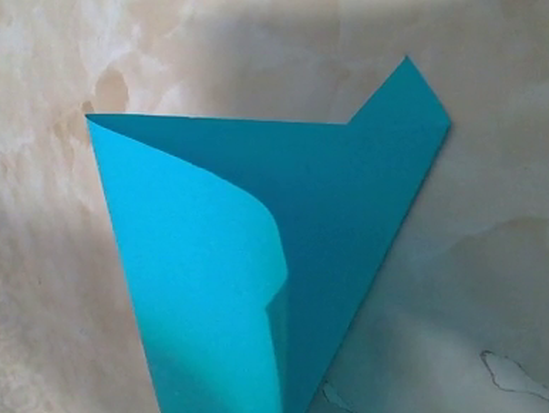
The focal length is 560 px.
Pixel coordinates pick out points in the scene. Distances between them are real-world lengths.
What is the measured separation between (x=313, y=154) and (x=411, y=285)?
1.45 inches

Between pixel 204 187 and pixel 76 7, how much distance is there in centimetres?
13.7

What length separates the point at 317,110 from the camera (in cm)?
12.7

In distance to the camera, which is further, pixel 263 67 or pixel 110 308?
pixel 110 308

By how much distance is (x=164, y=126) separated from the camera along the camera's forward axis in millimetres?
113

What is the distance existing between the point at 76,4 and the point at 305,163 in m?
0.147

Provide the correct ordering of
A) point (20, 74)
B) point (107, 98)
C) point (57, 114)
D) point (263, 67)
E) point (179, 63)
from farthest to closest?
point (20, 74) > point (57, 114) > point (107, 98) > point (179, 63) > point (263, 67)

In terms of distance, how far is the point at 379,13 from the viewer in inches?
4.32

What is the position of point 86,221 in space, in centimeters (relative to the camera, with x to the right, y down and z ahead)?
(-8.3, 0.7, 24.5)

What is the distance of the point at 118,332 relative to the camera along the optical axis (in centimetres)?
24.5

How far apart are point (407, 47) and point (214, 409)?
95 mm

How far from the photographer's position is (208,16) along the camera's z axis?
14.9 cm

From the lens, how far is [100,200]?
8.97 inches

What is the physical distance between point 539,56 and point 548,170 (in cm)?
1.8

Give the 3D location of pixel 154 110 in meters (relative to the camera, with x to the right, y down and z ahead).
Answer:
(-0.038, -0.030, 0.180)

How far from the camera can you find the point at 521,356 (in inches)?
3.94

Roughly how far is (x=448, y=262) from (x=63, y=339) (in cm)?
26.2

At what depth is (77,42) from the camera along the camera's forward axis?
0.212 m

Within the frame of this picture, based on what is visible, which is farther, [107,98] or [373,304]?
[107,98]

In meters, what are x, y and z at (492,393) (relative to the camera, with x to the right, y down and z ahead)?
(0.043, 0.036, 0.106)

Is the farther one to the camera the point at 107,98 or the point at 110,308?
the point at 110,308

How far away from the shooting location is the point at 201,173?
0.102 metres

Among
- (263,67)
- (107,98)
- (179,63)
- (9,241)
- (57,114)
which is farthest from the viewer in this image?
(9,241)
